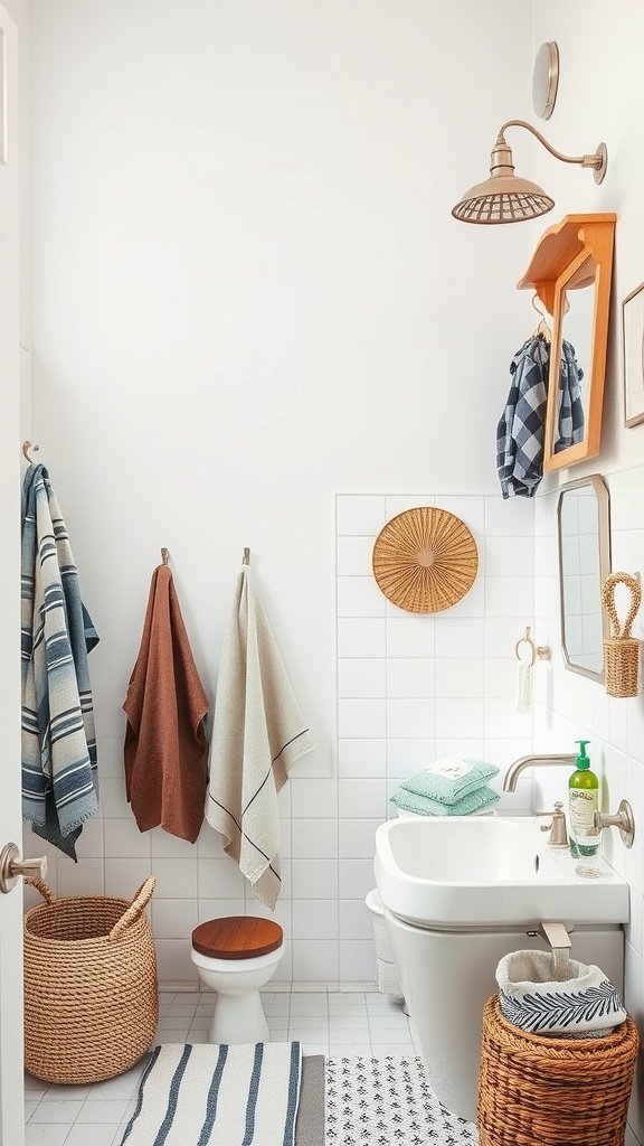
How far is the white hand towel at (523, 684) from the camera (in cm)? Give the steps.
Opposite edges: (524, 662), (523, 713)
Actual size ≈ 14.4 cm
Apparent size = sqrt((524 - 523)^2 + (713 - 662)^2) = 51 px
Focal length ≈ 980 px
Depth = focal length * actual size / apparent size = 980 * 14.4 / 51 = 276.7 cm
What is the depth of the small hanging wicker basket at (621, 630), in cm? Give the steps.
Opposite edges: (621, 572), (621, 698)
Actual size ≈ 23.8 cm
Apparent size = 698 - 572 = 126 px
Depth = focal length * actual size / apparent size = 980 * 23.8 / 126 = 185.1 cm
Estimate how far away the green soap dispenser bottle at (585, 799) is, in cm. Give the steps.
Opposite edges: (582, 740), (584, 857)
Actual size ≈ 24.7 cm
Apparent size = sqrt((584 - 582)^2 + (857 - 740)^2) = 117 px
Depth = focal length * actual size / apparent size = 980 * 24.7 / 117 = 206.9 cm
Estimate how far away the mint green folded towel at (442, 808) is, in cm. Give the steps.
Opposite edges: (390, 801), (499, 799)
Actual size ≈ 29.6 cm
Apparent size = sqrt((499 - 390)^2 + (801 - 799)^2) = 109 px
Depth = focal length * actual size / apparent size = 980 * 29.6 / 109 = 266.1 cm
